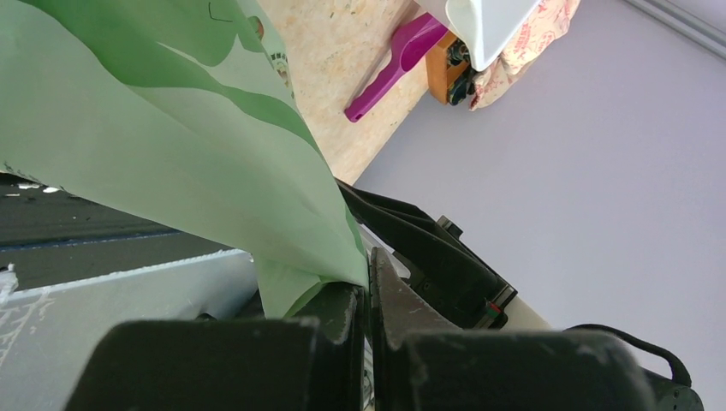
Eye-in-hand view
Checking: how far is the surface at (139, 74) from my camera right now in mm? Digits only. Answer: 94
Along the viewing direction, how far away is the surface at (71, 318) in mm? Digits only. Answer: 405
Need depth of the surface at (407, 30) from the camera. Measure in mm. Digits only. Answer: 526
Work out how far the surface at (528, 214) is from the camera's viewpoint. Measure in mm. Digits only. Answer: 859
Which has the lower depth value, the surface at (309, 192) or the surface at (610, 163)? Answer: surface at (309, 192)
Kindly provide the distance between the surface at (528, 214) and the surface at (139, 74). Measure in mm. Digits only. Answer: 880
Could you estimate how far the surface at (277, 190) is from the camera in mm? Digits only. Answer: 101
